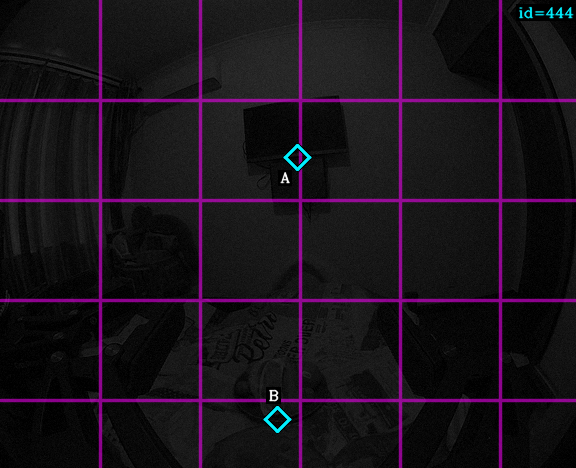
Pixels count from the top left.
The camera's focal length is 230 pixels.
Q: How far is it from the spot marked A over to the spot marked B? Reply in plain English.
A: A straight line from the spot marked A to the spot marked B would be 1536 millimeters long.
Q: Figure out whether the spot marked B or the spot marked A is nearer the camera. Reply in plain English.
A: Comparing the spot marked A with the spot marked B, the nearer to the camera is the spot marked B.
